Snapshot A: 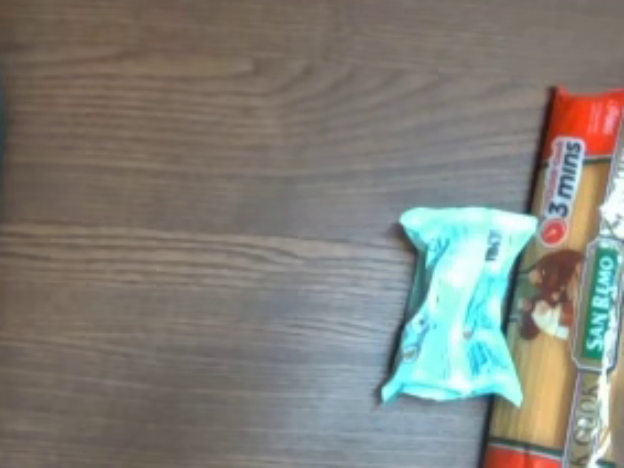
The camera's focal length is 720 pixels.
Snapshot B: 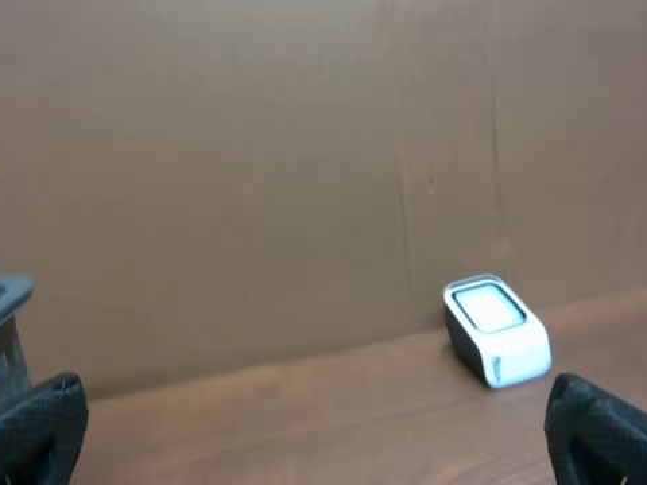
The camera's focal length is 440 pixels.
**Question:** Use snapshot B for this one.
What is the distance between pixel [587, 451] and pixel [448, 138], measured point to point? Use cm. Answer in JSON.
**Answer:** {"value_cm": 59.4}

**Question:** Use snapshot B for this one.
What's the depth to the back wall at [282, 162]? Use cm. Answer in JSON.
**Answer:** {"value_cm": 61.3}

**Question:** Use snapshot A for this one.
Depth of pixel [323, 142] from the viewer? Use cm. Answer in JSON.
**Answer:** {"value_cm": 48.1}

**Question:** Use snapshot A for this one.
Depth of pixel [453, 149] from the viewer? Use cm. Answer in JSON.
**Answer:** {"value_cm": 48.0}

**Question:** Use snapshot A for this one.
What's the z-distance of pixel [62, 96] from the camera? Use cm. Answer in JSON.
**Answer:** {"value_cm": 49.0}

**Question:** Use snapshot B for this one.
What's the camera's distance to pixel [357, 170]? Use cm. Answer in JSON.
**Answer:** {"value_cm": 62.7}

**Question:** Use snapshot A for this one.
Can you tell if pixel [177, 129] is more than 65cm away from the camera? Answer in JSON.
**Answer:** {"value": false}

